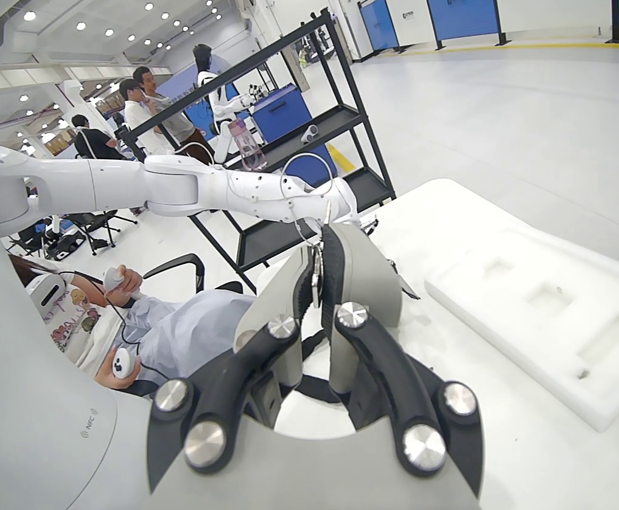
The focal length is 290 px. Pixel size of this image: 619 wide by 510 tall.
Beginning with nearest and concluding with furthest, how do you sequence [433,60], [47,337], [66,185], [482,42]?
[47,337], [66,185], [482,42], [433,60]

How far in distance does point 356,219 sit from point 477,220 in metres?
0.279

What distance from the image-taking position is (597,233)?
39.72 inches

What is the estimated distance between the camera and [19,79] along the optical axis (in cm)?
459.1

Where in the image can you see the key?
[315, 276]

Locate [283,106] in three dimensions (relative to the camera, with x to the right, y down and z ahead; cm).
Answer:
(-18.3, -102.1, 193.1)

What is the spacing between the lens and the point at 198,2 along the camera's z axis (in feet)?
17.286

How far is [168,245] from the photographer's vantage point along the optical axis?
311.5cm

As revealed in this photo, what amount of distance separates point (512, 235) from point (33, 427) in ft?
2.425

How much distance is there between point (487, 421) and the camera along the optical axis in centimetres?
35.8

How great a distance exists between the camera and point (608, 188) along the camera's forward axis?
3.642 ft

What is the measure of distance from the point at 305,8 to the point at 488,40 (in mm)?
3746

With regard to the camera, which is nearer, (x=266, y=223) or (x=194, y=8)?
(x=266, y=223)

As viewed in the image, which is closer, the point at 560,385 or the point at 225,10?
the point at 560,385

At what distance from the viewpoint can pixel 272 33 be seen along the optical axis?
5.360 meters

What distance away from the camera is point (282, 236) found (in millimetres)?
1396

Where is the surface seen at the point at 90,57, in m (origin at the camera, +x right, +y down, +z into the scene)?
(-4.316, -3.872, 5.456)

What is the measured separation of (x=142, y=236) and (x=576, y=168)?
424.6cm
